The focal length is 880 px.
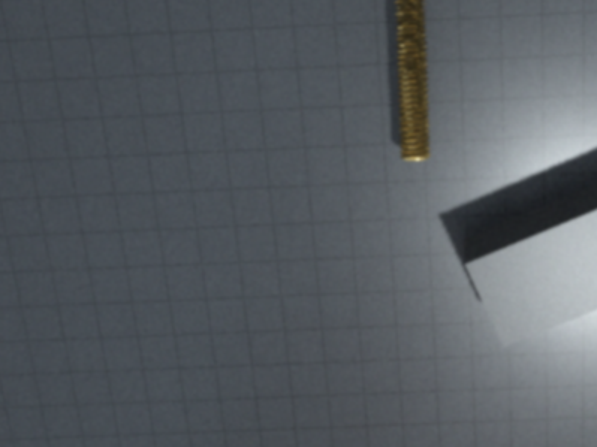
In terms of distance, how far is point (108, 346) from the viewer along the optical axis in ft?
1.70

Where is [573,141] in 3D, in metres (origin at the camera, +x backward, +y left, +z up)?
(-0.440, -0.142, 0.043)

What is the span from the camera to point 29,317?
51.9cm

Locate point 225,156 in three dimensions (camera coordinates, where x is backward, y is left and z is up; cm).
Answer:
(-47.2, 3.8, 3.6)

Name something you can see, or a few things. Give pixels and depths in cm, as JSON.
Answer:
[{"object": "bolt", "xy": [412, 48], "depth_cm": 42.1}]

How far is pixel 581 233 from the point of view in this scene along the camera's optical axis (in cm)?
41.5

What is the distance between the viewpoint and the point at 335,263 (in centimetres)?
48.1

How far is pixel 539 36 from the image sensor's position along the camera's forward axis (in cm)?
42.6

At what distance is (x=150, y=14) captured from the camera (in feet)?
1.49

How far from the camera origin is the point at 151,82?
1.528ft

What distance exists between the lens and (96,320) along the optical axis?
0.51 m
